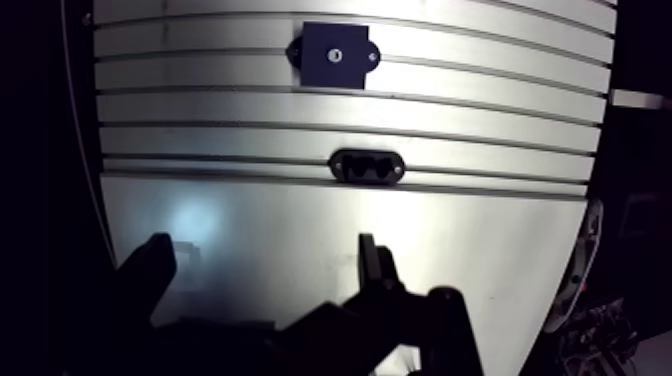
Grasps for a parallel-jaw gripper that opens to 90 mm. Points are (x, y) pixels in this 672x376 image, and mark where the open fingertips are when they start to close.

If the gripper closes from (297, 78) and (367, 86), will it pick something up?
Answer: Yes

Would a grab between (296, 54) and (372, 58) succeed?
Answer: Yes

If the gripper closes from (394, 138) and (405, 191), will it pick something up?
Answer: No

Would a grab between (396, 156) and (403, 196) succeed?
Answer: No

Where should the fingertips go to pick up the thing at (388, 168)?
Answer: [[368, 190], [369, 156]]

